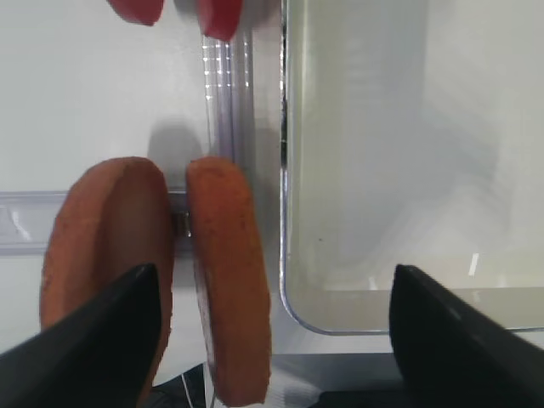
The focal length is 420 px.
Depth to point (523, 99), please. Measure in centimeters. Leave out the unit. 19.8
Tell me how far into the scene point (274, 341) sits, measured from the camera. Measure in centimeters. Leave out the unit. 24.6
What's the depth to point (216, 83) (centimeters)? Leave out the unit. 19.1
